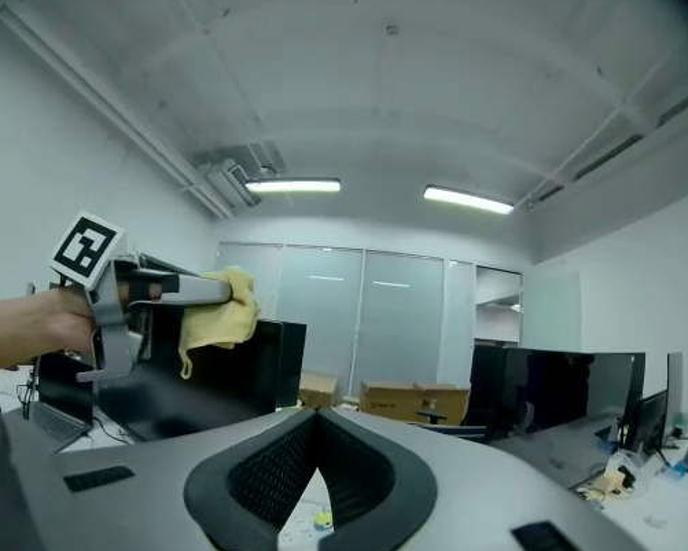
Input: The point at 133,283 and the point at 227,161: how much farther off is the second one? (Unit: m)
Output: around 2.26 m
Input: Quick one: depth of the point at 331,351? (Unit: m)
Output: around 2.65 m
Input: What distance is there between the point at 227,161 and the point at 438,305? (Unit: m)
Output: around 3.49 m
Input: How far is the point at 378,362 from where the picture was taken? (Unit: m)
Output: around 2.60 m
